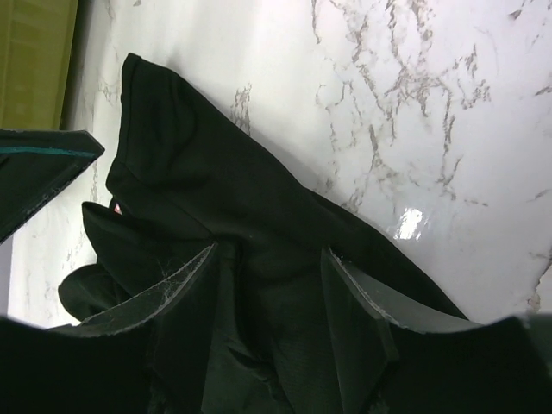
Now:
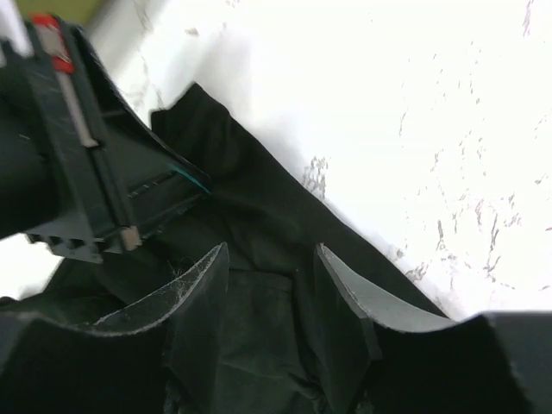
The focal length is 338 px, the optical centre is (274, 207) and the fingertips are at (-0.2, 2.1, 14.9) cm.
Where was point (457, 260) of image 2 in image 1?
[399, 178]
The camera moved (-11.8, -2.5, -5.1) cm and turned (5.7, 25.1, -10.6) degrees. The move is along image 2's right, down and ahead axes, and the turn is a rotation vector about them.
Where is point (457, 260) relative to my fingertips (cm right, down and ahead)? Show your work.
Match in image 1: (399, 178)
Lens distortion: small
With the camera's turn undone = (399, 178) rotated by (-5.7, -25.1, 10.6) degrees = (246, 221)
Shift in x = 246 - 457 = -211 px
Pixels from centre = 246 - 274 = -28 px
Depth = (focal length * move right - pixels from centre * move ahead) / shift = (338 * (-11.8) - (-28) * (-5.1)) / (-211) = (-3988.4 - 142.8) / (-211) = -4131.2 / (-211) = 19.6 cm
Right of the camera = (x - centre x) * depth / focal length = (457 - 274) * 19.6 / 338 = 10.6 cm
Down from the camera = (y - centre y) * depth / focal length = (260 - 207) * 19.6 / 338 = 3.1 cm
Offset = (right, down, depth) - fingertips = (10.6, 3.1, 19.6) - (-0.2, 2.1, 14.9) = (10.8, 1.0, 4.7) cm
Would the fingertips close on that exact spot? no
